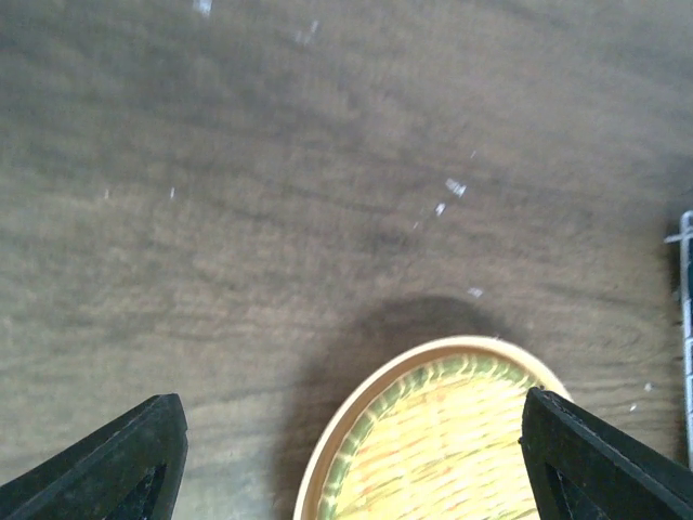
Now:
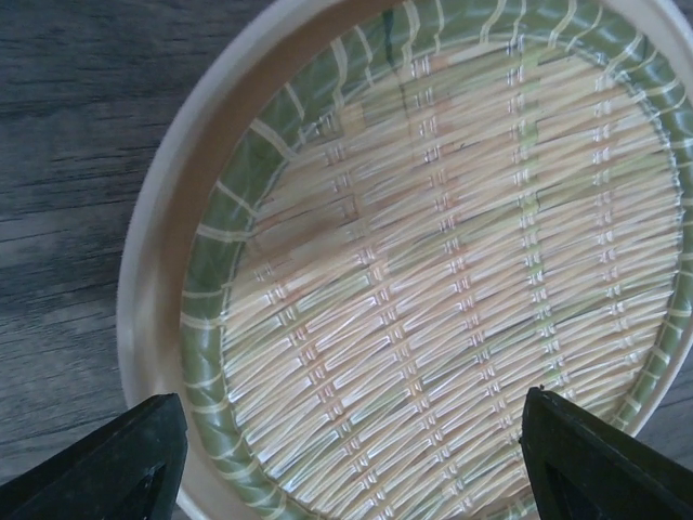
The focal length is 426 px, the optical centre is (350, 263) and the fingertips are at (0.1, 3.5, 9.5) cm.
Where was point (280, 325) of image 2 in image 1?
[360, 505]
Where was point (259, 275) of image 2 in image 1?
[355, 477]
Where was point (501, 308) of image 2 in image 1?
[470, 509]
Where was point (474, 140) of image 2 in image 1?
[455, 416]
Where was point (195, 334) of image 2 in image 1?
[328, 505]
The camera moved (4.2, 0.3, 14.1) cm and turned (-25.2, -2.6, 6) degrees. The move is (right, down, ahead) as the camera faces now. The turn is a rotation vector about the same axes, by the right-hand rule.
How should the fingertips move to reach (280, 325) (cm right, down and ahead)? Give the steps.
Match in image 1: (360, 505)
Lens distortion: small
Corrected for the turn = (360, 505) rotated by (25.2, 2.6, -6) degrees = (390, 293)
Shift in x = 390 - 280 = 110 px
Pixels from centre = 390 - 350 = 40 px
Depth = (focal length * move right - pixels from centre * move ahead) / shift = (426 * 4.2 - 40 * 14.1) / 110 = (1789.2 - 564) / 110 = 1225.2 / 110 = 11.1 cm
Right of the camera = (x - centre x) * depth / focal length = (280 - 350) * 11.1 / 426 = -1.8 cm
Down from the camera = (y - centre y) * depth / focal length = (325 - 263) * 11.1 / 426 = 1.6 cm
Offset = (right, down, depth) - fingertips = (-1.8, 1.6, 11.1) - (0.1, 3.5, 9.5) = (-1.9, -1.9, 1.6) cm
Would closing now pinch that exact spot? no
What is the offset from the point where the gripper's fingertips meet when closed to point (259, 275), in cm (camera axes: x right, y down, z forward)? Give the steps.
Match in image 1: (355, 477)
Lens distortion: small
Corrected for the turn = (355, 477) rotated by (25.2, 2.6, -6) degrees = (384, 272)
Shift in x = 384 - 259 = 125 px
Pixels from centre = 384 - 350 = 34 px
Depth = (focal length * move right - pixels from centre * move ahead) / shift = (426 * 4.2 - 34 * 14.1) / 125 = (1789.2 - 479.4) / 125 = 1309.8 / 125 = 10.5 cm
Right of the camera = (x - centre x) * depth / focal length = (259 - 350) * 10.5 / 426 = -2.2 cm
Down from the camera = (y - centre y) * depth / focal length = (275 - 263) * 10.5 / 426 = 0.3 cm
Offset = (right, down, depth) - fingertips = (-2.2, 0.3, 10.5) - (0.1, 3.5, 9.5) = (-2.3, -3.2, 1.0) cm
Would closing now pinch that exact spot? no
